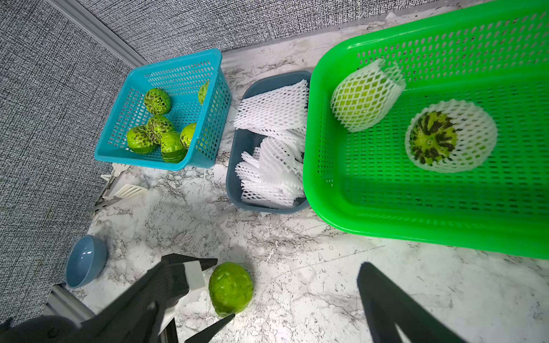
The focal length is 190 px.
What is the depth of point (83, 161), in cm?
64.3
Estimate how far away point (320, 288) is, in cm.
30.3
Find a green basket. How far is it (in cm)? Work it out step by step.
Position in the image: (416, 226)
Edges: (426, 18), (426, 242)
Span in the image = 242 - 18 = 224 px
Actual span ≈ 25.8 cm
Depth = focal length × actual span / span in the image = 190 × 25.8 / 224 = 21.9 cm
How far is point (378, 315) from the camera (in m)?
0.082
